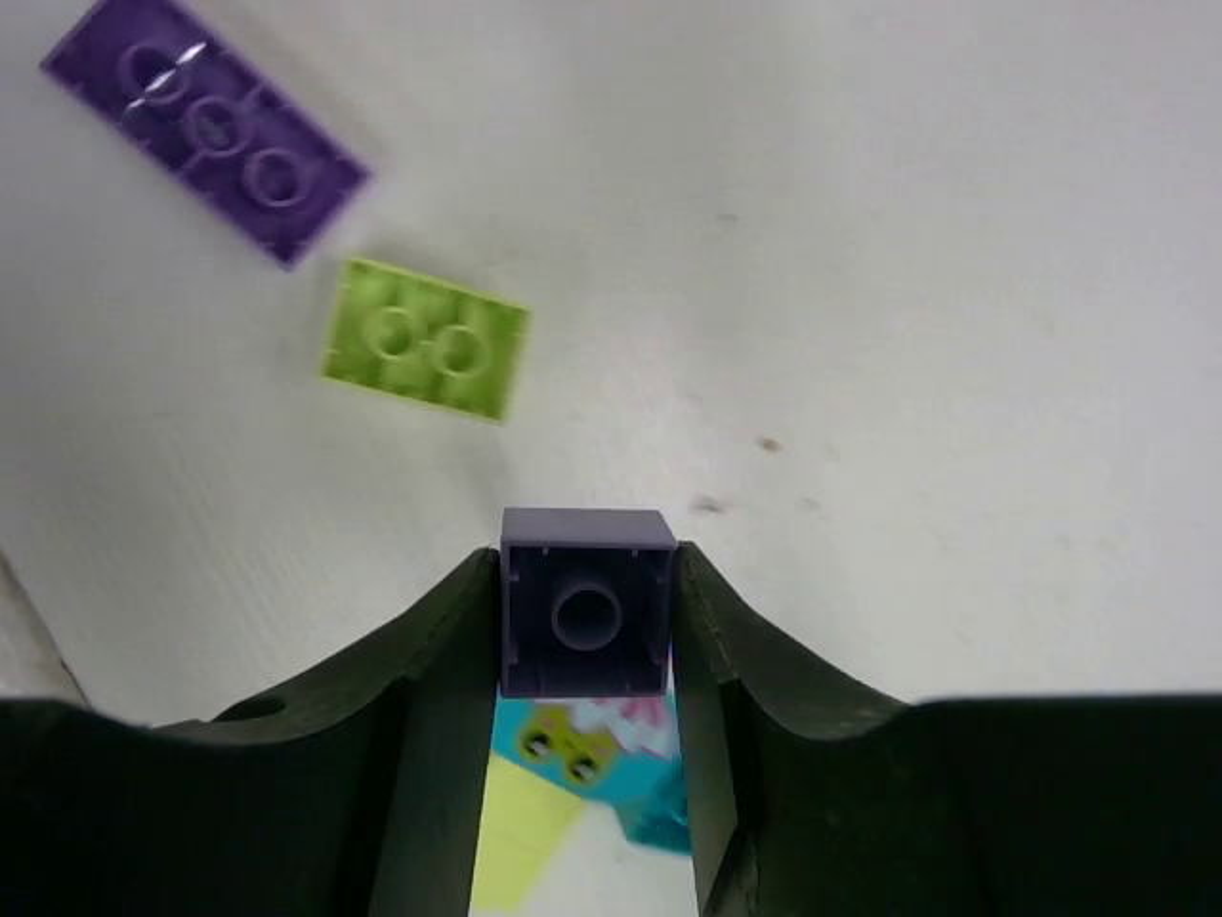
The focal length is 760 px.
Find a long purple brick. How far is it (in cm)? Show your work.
Pixel: (207, 125)
Endpoints: (165, 168), (248, 66)
Span in pixels = √((248 − 165)² + (168 − 66)²) = 132 px
Actual span ≈ 3.0 cm
Distance from the camera = focal length × actual span ÷ span in pixels = 760 × 3.0 ÷ 132 = 17.3 cm
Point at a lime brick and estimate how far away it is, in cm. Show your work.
Pixel: (424, 341)
Endpoints: (335, 315), (514, 363)
Span in pixels = √((514 − 335)² + (363 − 315)²) = 185 px
Actual span ≈ 4.5 cm
Distance from the camera = focal length × actual span ÷ span in pixels = 760 × 4.5 ÷ 185 = 18.5 cm
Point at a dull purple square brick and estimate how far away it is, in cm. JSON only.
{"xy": [587, 616], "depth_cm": 13.3}
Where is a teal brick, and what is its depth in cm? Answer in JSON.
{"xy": [640, 784], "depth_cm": 20.9}
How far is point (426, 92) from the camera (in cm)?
19.7
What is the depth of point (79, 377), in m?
0.187
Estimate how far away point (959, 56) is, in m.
0.233
